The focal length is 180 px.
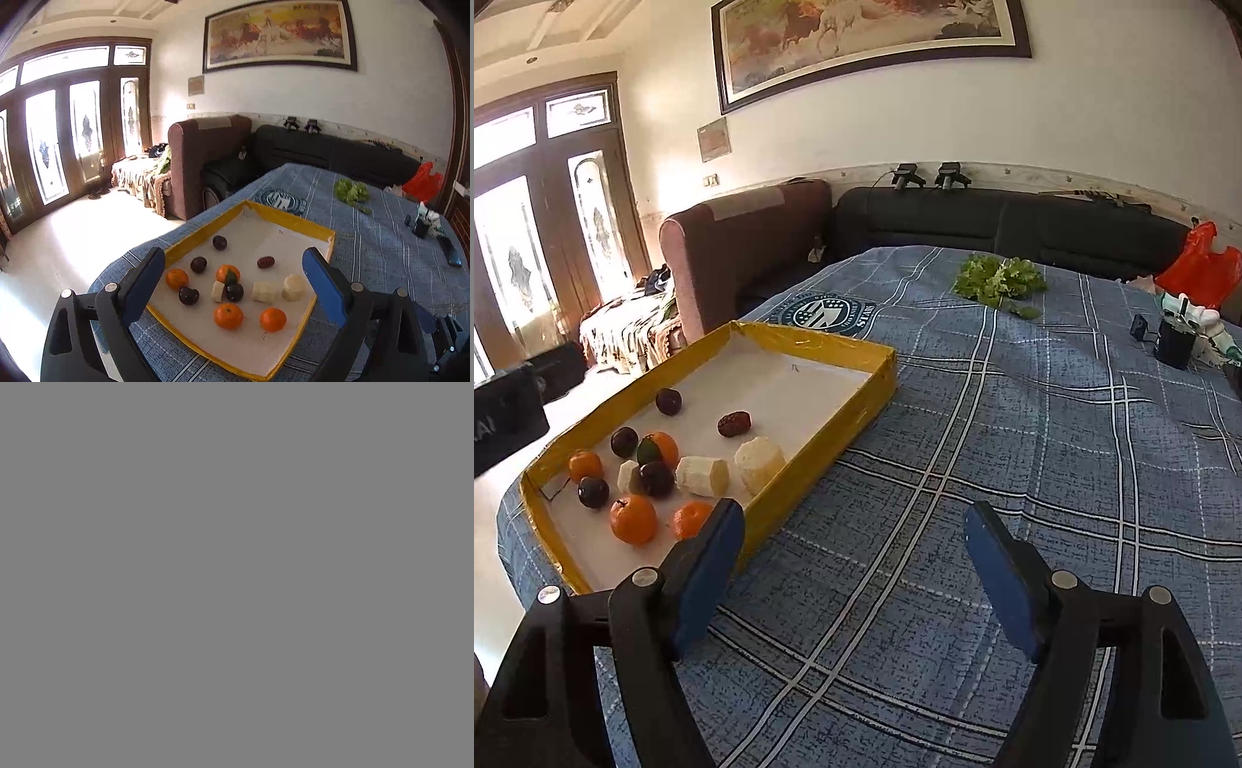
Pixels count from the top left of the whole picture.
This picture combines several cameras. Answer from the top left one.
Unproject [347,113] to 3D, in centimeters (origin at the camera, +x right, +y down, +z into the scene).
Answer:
(106.5, -78.9, 131.3)

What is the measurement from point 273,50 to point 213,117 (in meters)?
1.027

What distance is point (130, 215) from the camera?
170.6 centimetres

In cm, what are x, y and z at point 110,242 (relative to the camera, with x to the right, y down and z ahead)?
(-111.9, 40.6, 131.9)

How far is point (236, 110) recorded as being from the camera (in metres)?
1.959

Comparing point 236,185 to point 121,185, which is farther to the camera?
point 121,185

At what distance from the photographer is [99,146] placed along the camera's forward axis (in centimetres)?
217.6

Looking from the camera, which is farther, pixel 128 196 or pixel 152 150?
pixel 152 150

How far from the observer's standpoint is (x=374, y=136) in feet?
4.049

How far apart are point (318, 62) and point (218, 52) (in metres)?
1.238

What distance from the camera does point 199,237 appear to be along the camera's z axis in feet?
1.068

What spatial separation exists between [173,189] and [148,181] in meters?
0.364

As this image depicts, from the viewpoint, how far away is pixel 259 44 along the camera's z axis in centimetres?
143.9

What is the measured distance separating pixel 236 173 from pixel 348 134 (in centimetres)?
113.6

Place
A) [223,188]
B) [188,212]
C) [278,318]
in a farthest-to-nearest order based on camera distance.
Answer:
[188,212] > [223,188] > [278,318]

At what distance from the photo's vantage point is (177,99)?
237.9 cm

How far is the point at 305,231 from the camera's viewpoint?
362 mm

